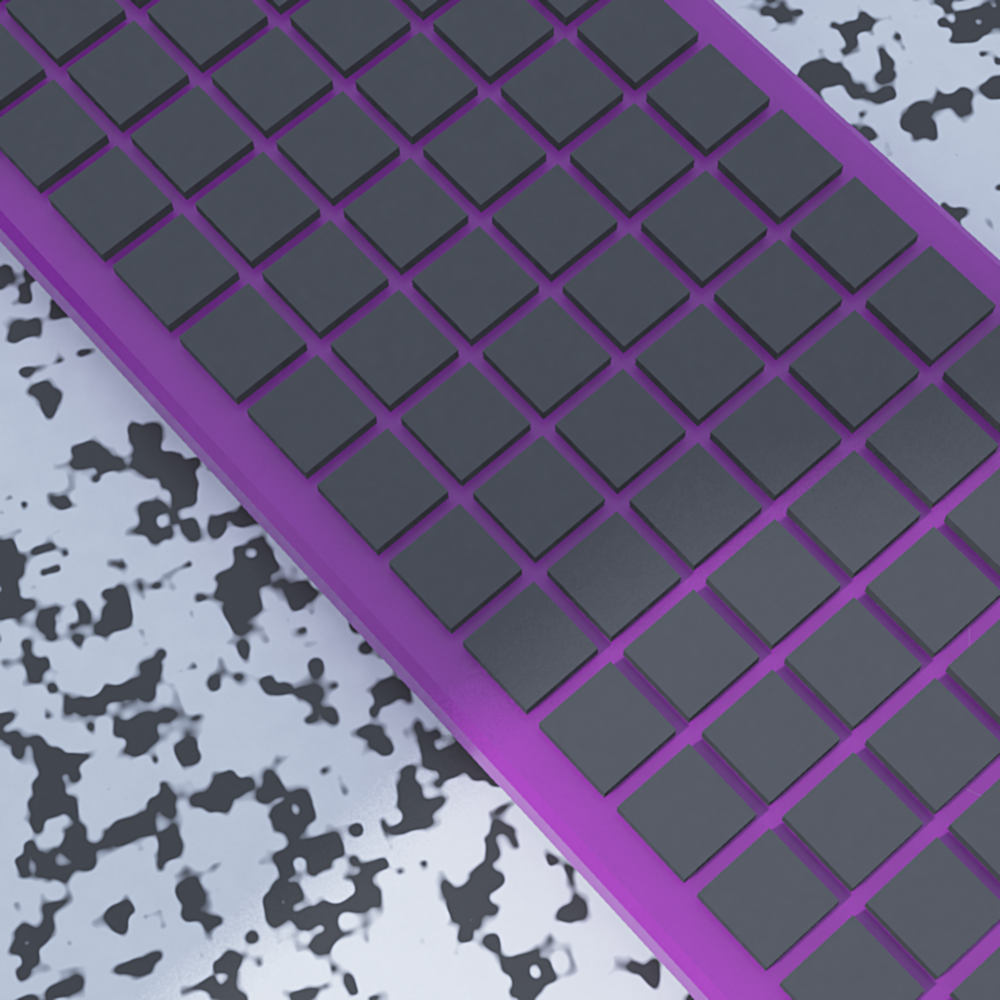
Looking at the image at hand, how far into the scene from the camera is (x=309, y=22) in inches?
17.23

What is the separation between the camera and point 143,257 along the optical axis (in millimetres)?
420

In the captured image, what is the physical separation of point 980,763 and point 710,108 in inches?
5.12

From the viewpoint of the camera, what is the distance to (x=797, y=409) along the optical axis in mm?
406

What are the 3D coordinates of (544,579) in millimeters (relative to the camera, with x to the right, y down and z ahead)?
(8, 14, 399)

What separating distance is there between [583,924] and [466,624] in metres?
0.054

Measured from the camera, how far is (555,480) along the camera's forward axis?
402 millimetres

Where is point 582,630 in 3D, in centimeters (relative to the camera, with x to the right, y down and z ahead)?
(1.4, 2.2, 39.5)

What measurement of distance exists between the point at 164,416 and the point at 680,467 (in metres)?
0.093

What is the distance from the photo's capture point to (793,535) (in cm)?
40.1

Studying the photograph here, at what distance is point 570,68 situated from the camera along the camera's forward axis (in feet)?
1.420

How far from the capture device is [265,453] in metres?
0.408

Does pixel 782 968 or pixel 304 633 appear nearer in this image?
pixel 782 968

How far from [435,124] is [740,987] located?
166mm

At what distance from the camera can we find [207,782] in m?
0.401

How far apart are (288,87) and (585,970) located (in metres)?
0.169

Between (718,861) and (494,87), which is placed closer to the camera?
(718,861)

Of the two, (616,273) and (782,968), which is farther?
(616,273)

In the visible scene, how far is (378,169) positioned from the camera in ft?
1.405

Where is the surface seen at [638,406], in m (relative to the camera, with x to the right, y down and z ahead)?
(0.024, -0.016, 0.407)

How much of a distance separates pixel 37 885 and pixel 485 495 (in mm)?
100
